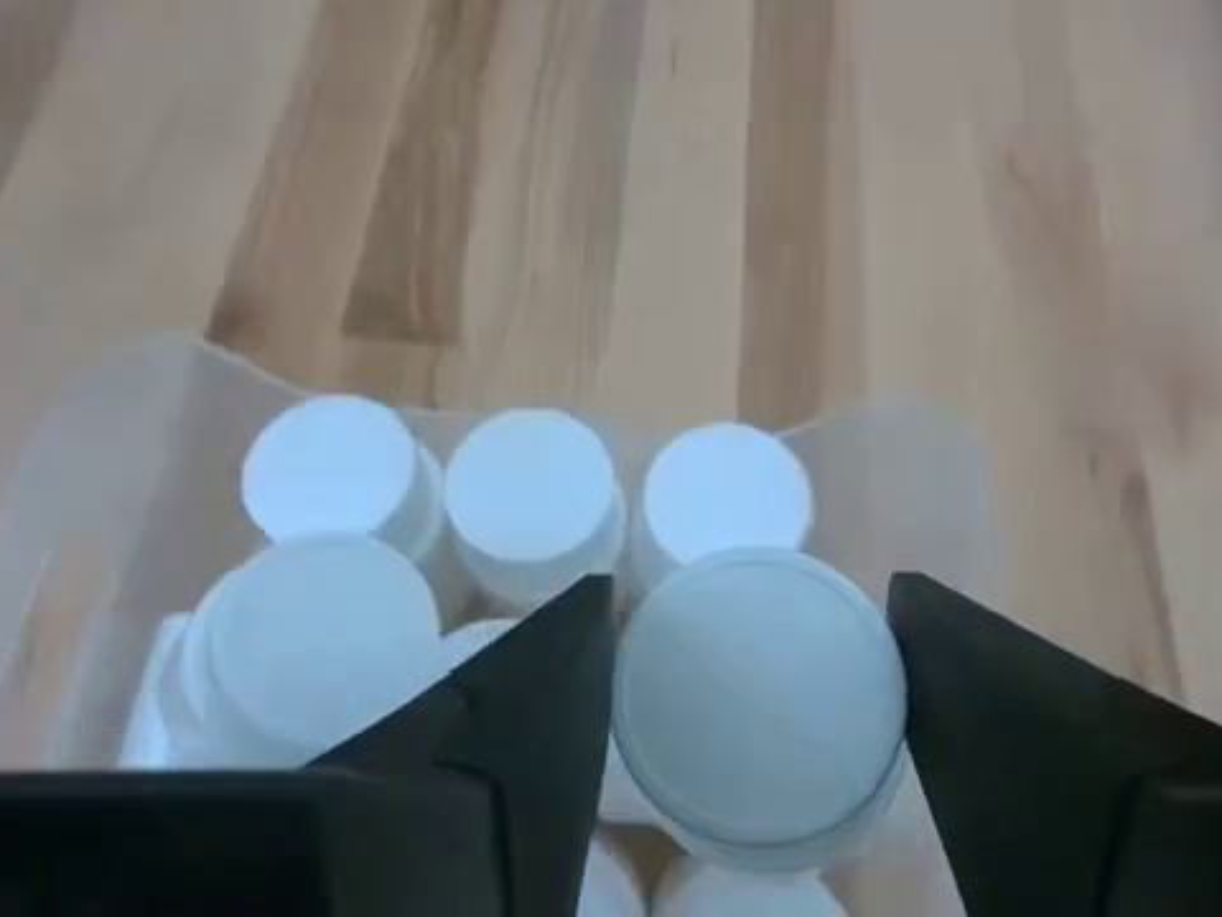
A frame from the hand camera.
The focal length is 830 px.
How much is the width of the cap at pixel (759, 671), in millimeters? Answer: roughly 34 millimetres
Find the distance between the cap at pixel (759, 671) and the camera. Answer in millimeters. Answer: It's about 96 millimetres away.
